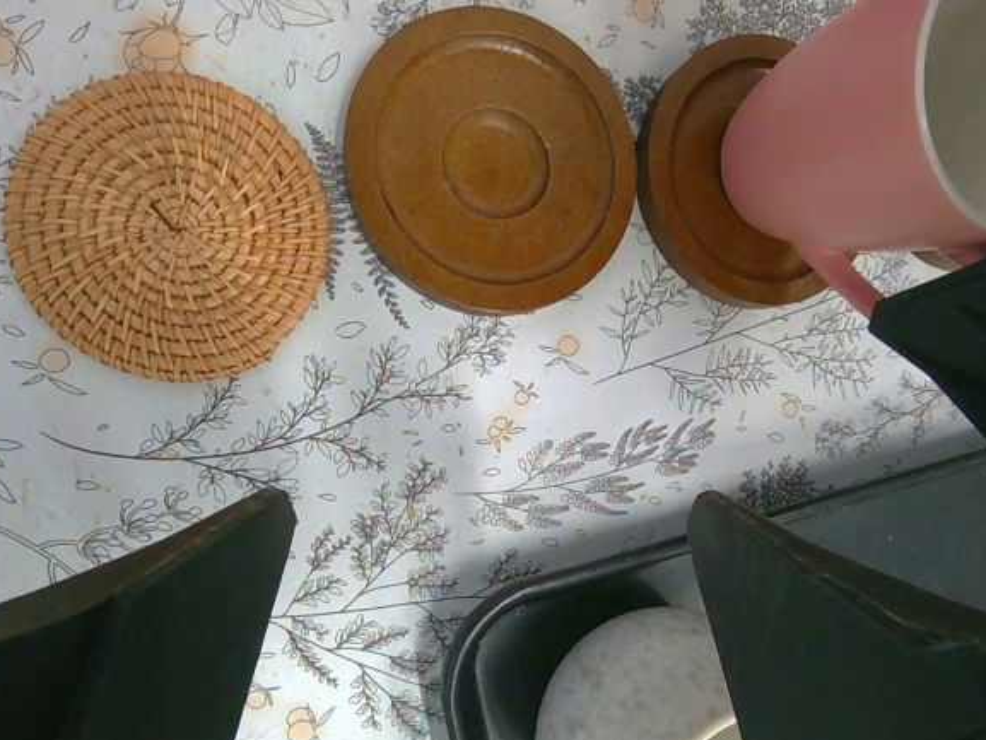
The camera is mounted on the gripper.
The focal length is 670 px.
Relative to the gripper, the pink mug is on the right.
The sideways correction needed to align the end effector with the woven coaster at pixel (x=168, y=214) is 10 cm left.
The Euclidean distance from the gripper fingertips to the wooden coaster at pixel (x=491, y=171) is 14 cm.
The photo places the pink mug at a depth of 18 cm.
